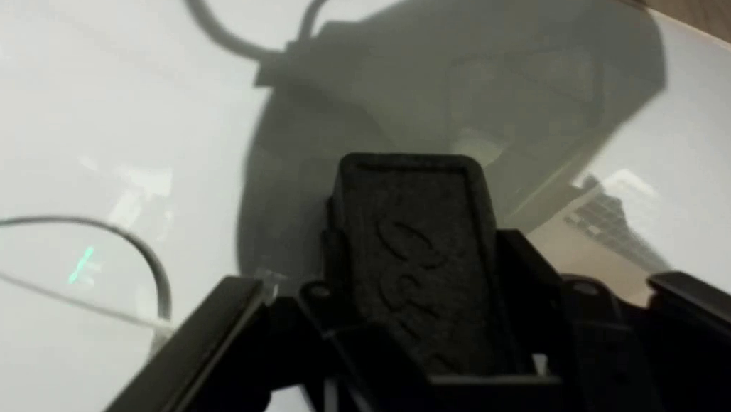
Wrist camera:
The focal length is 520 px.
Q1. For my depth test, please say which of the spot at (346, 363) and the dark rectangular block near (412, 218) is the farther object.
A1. the dark rectangular block near (412, 218)

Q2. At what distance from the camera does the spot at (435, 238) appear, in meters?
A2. Close to 0.157 m.

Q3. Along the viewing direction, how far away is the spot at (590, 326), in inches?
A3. About 4.2 in from the camera.

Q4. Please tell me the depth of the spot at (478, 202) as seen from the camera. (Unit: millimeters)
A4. Somewhere near 166 mm.

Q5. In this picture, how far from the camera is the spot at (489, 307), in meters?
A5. It's 0.150 m away.

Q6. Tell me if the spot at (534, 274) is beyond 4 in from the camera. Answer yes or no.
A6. yes

